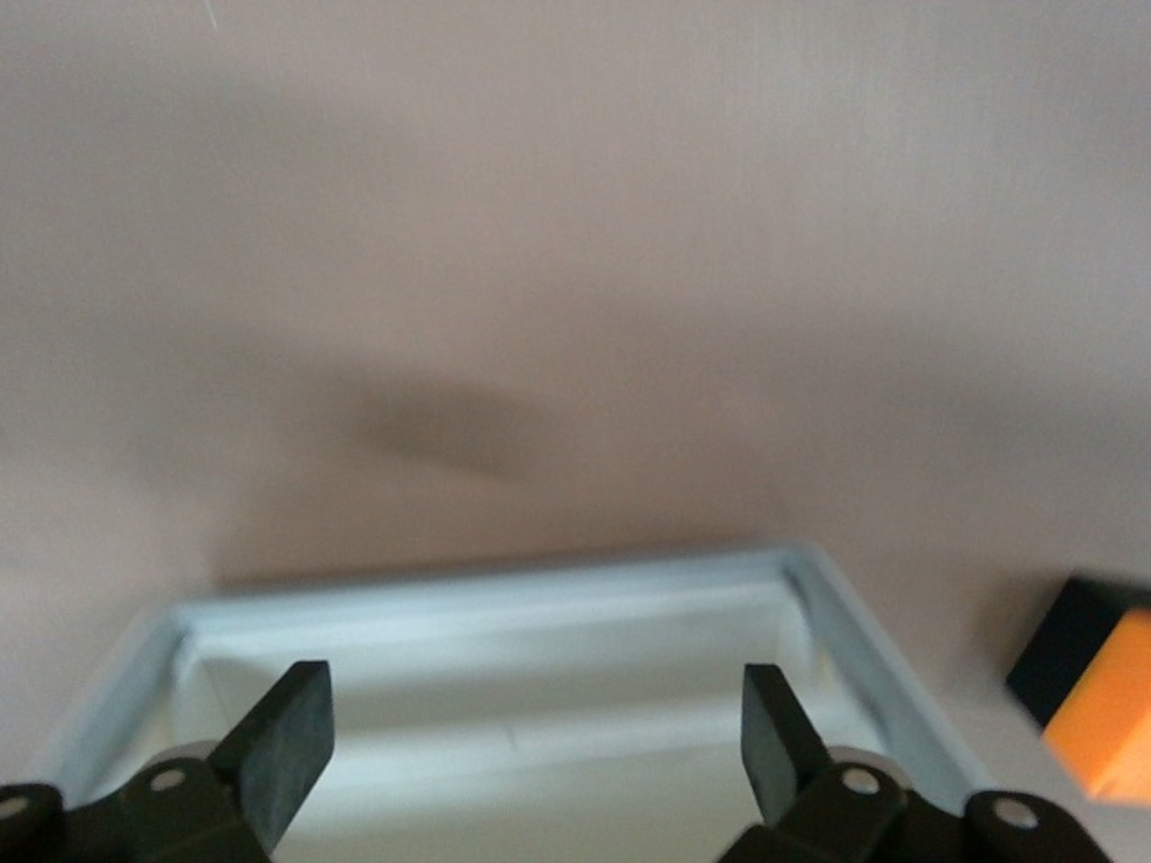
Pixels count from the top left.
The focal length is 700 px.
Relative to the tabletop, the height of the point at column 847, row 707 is 8.8 cm.
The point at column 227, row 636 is 2.3 cm above the tabletop.
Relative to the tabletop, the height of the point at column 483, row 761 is 9.5 cm.
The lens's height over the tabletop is 25.3 cm.
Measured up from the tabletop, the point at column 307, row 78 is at 0.0 cm.
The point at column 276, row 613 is 1.8 cm above the tabletop.
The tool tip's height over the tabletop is 13.2 cm.
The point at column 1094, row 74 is 0.0 cm above the tabletop.
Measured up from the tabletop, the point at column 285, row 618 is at 2.0 cm.
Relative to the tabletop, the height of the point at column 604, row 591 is 2.0 cm.
